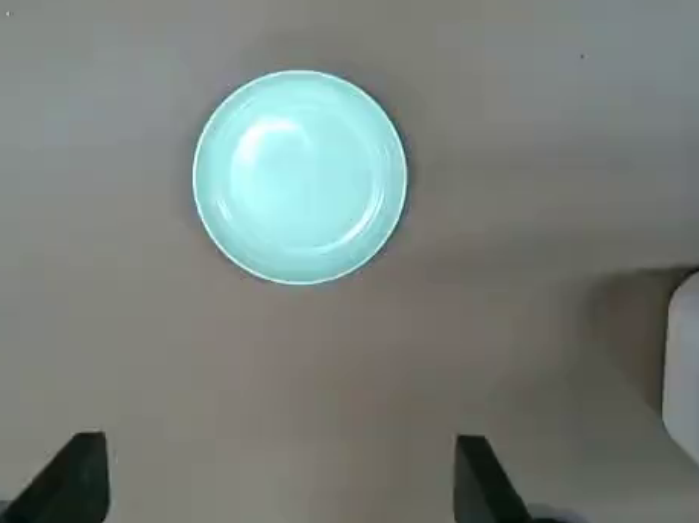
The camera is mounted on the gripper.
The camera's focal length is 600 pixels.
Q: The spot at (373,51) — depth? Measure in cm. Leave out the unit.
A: 55.4
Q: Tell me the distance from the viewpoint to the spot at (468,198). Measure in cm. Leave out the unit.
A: 58.9
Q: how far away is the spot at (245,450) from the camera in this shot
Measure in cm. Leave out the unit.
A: 63.3
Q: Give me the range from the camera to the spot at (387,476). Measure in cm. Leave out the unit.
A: 64.7
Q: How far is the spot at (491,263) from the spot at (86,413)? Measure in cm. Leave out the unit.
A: 45.1
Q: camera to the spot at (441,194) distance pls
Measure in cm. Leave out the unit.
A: 58.7
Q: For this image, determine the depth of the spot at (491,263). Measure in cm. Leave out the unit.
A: 60.5
